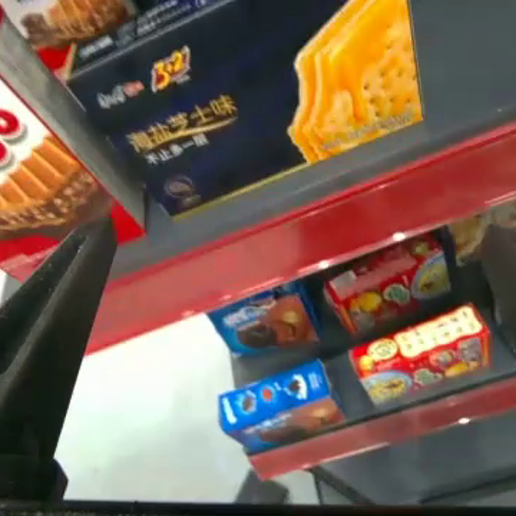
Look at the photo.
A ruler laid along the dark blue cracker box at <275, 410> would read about 13.6 centimeters.
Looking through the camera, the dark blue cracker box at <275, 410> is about 54.6 centimeters away.
